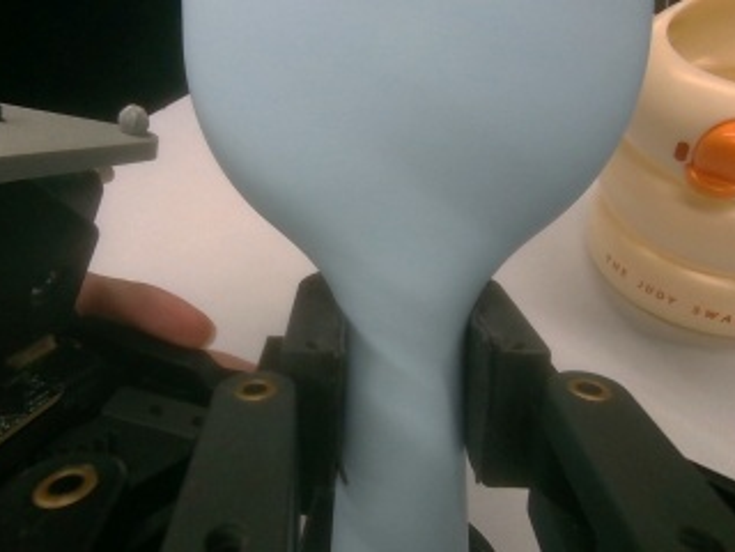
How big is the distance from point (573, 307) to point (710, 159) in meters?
0.091

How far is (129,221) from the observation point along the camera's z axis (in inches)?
12.52

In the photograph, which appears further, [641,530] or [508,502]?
[508,502]

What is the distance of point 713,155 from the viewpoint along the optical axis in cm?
14.4

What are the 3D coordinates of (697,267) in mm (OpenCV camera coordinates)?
(116, -3, 178)

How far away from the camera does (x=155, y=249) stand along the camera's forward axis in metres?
0.296

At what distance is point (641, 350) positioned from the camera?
20.4 cm

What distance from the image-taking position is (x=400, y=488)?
3.12 inches

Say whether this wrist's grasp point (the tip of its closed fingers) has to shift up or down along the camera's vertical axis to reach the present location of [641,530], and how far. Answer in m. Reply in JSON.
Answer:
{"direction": "down", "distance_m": 0.017}

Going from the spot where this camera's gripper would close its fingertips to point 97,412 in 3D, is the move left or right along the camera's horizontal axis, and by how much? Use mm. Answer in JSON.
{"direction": "left", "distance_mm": 66}

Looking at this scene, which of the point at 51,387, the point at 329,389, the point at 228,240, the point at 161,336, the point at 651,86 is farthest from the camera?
the point at 228,240

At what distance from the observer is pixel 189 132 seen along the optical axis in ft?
1.263

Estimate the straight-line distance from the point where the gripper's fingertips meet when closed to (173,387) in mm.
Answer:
61

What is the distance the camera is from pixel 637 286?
0.659ft

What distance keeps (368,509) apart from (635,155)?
6.38 inches

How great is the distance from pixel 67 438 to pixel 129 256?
0.210m

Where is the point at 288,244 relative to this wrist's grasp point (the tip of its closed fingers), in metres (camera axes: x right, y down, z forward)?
(-0.050, -0.024, 0.168)

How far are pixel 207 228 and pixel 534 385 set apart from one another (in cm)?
26.1

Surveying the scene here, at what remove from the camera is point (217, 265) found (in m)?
0.278

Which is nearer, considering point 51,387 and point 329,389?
point 329,389

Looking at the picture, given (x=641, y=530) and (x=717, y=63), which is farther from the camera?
(x=717, y=63)

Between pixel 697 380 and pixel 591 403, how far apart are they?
158 millimetres

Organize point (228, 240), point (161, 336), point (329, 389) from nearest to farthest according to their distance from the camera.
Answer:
point (329, 389), point (161, 336), point (228, 240)

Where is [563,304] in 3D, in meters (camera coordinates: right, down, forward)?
(0.087, 0.013, 0.224)

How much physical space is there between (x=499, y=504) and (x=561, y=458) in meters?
0.125

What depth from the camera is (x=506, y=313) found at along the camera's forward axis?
8.4 centimetres

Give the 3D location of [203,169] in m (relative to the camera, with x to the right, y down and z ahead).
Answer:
(-0.115, -0.075, 0.346)
